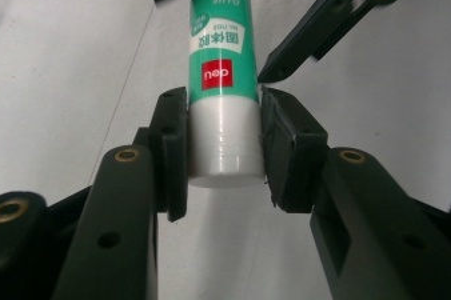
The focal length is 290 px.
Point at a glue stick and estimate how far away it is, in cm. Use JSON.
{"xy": [224, 120], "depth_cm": 8.1}
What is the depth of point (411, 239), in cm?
5.1
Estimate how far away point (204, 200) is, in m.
0.147
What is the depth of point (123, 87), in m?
0.168
